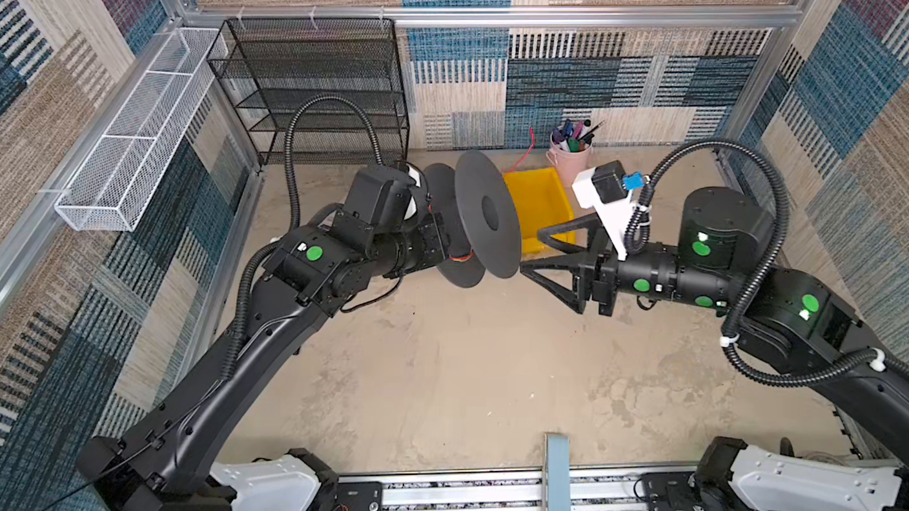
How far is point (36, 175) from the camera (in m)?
0.643
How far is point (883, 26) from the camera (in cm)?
79.2
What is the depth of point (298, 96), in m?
1.138
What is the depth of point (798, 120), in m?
1.011
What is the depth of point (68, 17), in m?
0.701
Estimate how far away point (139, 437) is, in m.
0.390
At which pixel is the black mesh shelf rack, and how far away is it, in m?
(313, 85), 1.122 m
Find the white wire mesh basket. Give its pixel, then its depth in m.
(112, 188), 0.715 m
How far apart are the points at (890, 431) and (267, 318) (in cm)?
54.4
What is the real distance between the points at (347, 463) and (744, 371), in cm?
62.9
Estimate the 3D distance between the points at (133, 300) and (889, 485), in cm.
104.0
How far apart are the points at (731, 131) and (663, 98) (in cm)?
21.0
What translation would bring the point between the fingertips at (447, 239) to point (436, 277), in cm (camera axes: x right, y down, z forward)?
-1.5, 5.2, -3.0
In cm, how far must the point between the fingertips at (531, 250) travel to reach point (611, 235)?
10.5
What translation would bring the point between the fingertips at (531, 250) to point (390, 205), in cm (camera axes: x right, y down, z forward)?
-15.3, -5.1, -3.8
